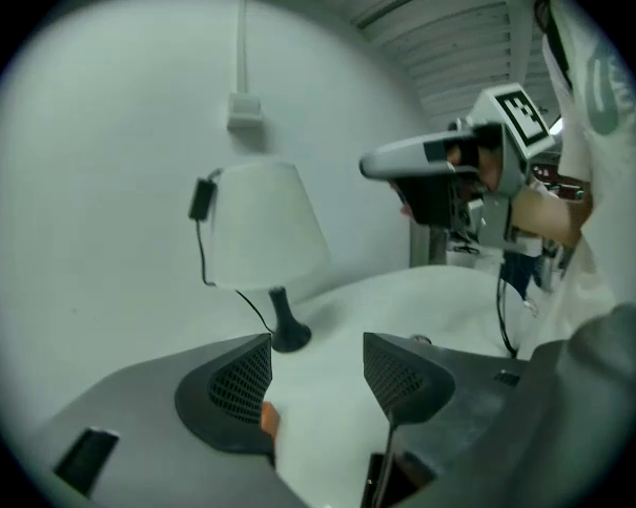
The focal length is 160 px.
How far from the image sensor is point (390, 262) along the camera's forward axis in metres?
0.86

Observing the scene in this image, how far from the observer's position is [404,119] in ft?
3.09

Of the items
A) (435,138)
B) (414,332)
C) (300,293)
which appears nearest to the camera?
(435,138)

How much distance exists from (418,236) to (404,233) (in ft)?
0.60

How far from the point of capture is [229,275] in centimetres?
21.5

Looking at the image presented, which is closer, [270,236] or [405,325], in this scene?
[270,236]

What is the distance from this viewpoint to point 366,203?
0.68 metres

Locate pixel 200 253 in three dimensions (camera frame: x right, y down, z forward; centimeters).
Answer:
(-27.7, -0.3, 32.7)

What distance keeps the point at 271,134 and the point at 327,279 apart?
0.51 meters

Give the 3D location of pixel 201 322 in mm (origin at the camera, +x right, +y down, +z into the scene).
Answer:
(-295, 172, 331)

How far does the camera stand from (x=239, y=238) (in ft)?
0.68

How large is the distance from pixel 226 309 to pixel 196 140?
434 mm

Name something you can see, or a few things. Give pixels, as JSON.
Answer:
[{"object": "orange box", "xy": [266, 418]}]

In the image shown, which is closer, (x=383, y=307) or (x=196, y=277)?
(x=196, y=277)

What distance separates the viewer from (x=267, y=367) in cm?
9.0

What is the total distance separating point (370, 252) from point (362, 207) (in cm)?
21.2

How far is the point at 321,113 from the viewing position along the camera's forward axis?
492 millimetres

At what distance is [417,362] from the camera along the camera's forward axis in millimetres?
48
